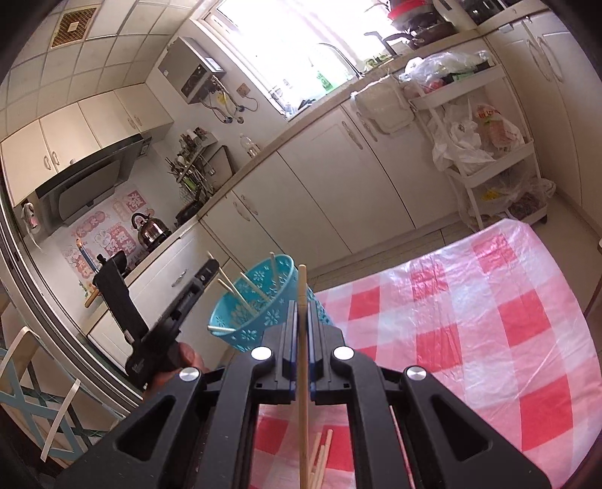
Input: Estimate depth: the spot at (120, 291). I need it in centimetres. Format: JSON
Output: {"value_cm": 16.7}
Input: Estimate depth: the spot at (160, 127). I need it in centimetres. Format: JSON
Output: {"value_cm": 150.4}
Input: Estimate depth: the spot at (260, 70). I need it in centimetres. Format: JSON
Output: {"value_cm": 127.0}
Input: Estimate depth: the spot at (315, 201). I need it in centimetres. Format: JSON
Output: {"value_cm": 111.9}
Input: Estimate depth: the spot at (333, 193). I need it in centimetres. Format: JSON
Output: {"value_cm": 106.8}
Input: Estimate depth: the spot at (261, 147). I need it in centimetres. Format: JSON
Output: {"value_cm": 154.7}
